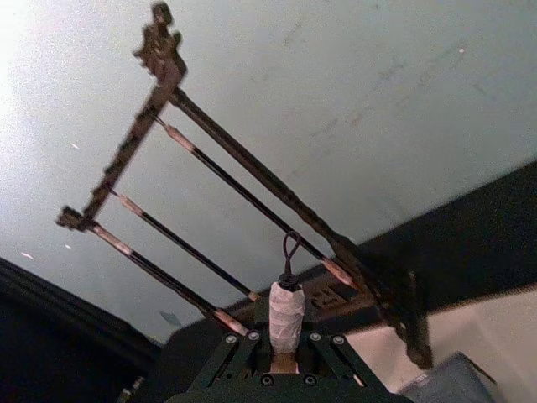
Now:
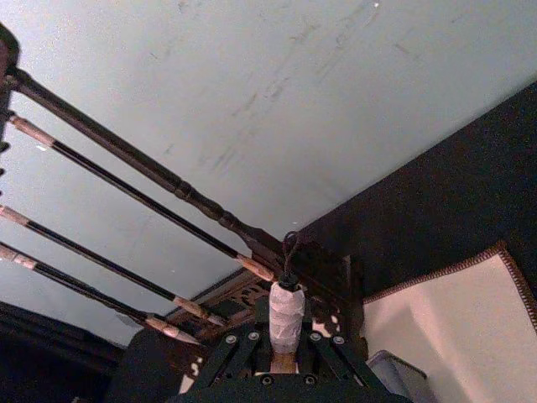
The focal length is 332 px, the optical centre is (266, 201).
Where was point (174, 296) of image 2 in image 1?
[249, 292]
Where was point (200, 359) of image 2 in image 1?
hidden
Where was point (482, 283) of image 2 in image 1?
out of view
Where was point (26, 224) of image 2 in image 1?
[141, 215]
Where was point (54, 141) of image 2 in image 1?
[194, 148]
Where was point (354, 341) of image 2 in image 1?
[420, 348]
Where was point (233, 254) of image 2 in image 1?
[320, 256]
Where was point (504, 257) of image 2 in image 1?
out of view
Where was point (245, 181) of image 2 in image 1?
[312, 196]
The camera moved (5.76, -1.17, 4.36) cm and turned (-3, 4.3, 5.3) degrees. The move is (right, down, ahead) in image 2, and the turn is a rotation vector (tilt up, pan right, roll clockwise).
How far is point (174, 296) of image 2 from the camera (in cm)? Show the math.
In image 1: (249, 292)
Lens distortion: small
Corrected for the turn = (249, 292) rotated by (3, -4.3, -5.3) degrees = (232, 276)
Disparity in x = 232 − 174 = 58 px
Pixels from centre = 232 − 266 = -34 px
Depth = (focal length × move right − pixels from centre × move ahead) ÷ disparity = (332 × 5.76 − (-34) × 4.36) ÷ 58 = (1912.32 − (-148.24)) ÷ 58 = 2060.56 ÷ 58 = 35.5 cm
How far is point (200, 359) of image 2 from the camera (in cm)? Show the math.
In image 1: hidden, so can't triangulate
Depth by eye ≈ 44.8 cm
